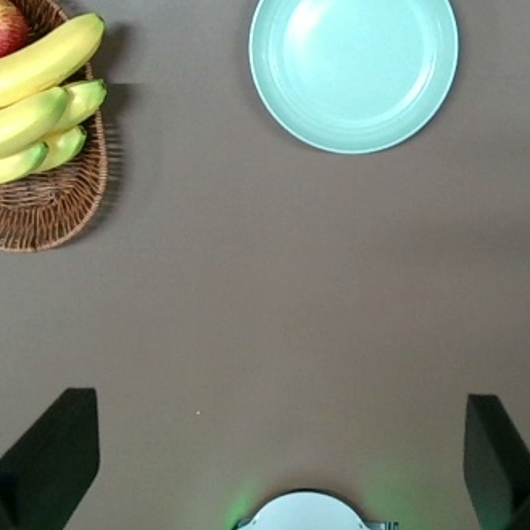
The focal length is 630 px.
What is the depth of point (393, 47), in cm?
61.3
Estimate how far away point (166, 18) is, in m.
0.619
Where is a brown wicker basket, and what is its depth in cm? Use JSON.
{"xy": [36, 211], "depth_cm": 66.1}
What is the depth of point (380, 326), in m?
0.686
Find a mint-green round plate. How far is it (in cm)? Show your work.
Position in the image: (355, 24)
Edge pixels: (250, 46), (456, 46)
Span in the image = 456 - 250 = 206 px
Real span: about 19.7 cm
Depth = focal length * real span / span in the image = 630 * 19.7 / 206 = 60.2 cm
